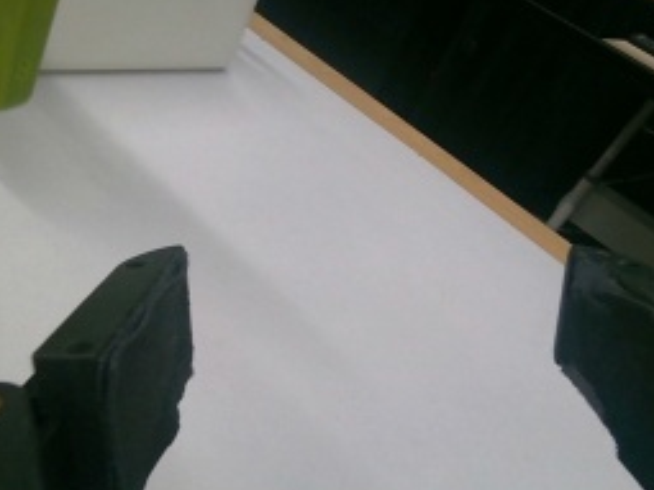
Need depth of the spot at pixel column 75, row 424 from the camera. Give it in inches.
About 3 inches
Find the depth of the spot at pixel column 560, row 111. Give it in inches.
About 77 inches
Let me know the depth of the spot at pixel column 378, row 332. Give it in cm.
About 28 centimeters
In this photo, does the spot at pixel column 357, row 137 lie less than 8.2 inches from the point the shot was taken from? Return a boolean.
False
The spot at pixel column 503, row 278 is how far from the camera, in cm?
About 37 centimeters
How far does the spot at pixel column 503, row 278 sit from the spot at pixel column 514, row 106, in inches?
About 73 inches
